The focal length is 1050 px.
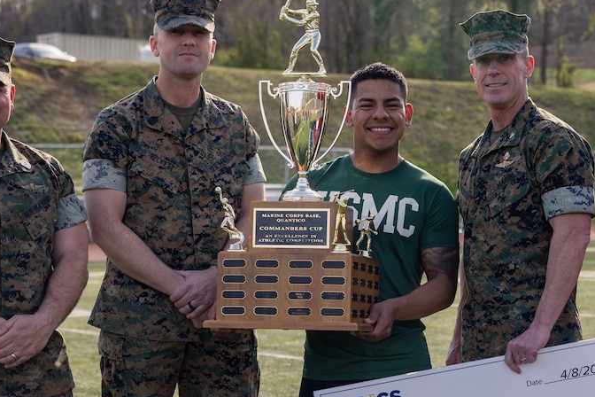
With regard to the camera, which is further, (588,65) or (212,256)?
(588,65)

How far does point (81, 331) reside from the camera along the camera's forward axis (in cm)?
1179

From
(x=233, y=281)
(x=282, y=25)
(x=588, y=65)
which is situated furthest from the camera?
(x=588, y=65)

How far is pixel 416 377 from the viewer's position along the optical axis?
3.68 metres

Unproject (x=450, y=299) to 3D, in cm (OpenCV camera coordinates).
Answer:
(56, 37, 380)

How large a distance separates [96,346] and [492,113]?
26.3 ft

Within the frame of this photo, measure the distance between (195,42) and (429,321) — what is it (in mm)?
9037

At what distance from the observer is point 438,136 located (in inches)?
1302

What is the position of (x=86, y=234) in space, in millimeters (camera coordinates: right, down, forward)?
(-786, 137, 4022)

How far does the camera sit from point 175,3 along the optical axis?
13.4 ft

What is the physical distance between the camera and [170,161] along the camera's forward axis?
160 inches

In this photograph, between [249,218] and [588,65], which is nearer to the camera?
[249,218]

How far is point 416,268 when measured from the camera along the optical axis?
13.1ft

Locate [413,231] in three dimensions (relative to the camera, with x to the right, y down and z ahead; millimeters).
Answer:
(438, 125, 3935)

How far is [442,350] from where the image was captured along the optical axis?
10329 millimetres

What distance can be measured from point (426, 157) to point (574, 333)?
91.7 feet

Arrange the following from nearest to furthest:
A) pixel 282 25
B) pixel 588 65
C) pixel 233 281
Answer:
pixel 233 281 < pixel 282 25 < pixel 588 65

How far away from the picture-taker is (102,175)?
13.1 ft

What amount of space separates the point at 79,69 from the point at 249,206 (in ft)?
102

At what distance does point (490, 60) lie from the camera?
12.4 feet

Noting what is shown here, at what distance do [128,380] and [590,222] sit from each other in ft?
5.89

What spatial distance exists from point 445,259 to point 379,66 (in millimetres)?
785
